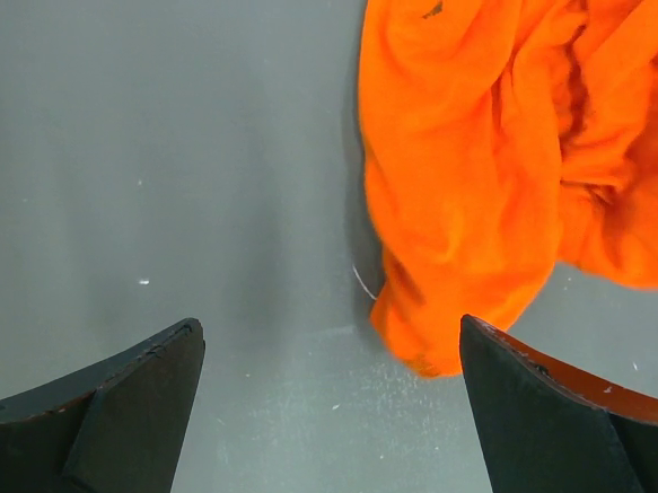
### would 0.09 m of forward travel leave the gripper short of the orange shirt @ 521,119
yes

### is the orange shirt @ 521,119 more right than the gripper fingers
yes

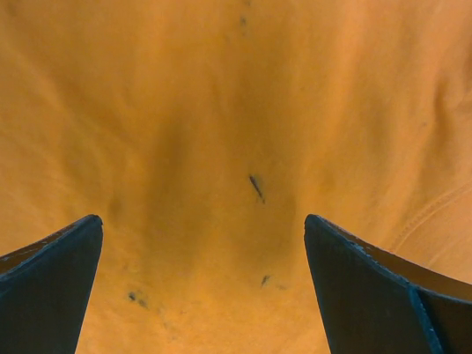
### would 0.06 m of forward travel leave the gripper short of the orange fabric @ 124,92
no

### is the orange fabric @ 124,92 more right than the gripper fingers
no

